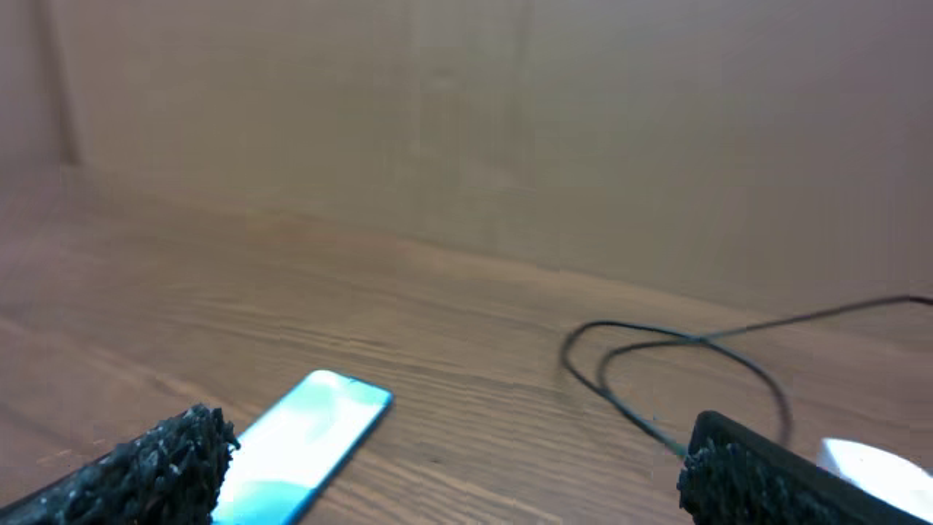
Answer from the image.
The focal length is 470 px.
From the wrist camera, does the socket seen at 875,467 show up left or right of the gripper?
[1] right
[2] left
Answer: 1
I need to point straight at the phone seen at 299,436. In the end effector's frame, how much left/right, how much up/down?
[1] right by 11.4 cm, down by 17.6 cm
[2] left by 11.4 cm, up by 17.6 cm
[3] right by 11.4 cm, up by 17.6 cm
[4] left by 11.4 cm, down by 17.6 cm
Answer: 4
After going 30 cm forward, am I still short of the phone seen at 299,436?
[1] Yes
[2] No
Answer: 2
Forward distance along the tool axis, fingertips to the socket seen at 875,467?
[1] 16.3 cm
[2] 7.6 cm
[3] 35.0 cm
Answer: 1
